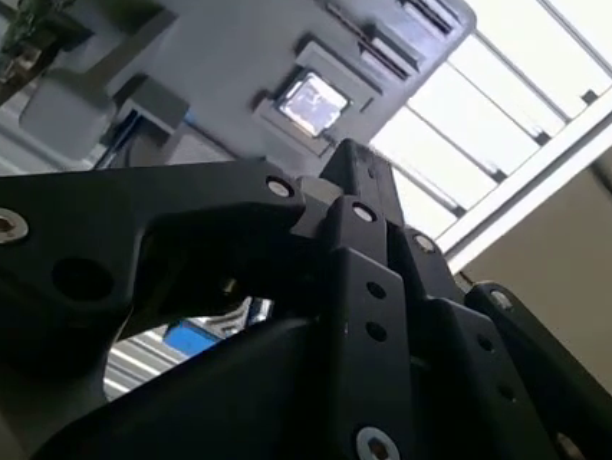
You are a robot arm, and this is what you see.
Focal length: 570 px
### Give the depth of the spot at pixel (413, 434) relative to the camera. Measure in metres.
Approximately 0.068 m

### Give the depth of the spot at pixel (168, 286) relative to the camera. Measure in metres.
Approximately 0.100 m

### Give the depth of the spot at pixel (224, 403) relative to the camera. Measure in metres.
Approximately 0.071 m

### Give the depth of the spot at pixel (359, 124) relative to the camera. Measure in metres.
Approximately 0.367 m

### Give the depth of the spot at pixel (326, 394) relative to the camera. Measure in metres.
Approximately 0.069 m

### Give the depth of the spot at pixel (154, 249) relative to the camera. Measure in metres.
Approximately 0.092 m

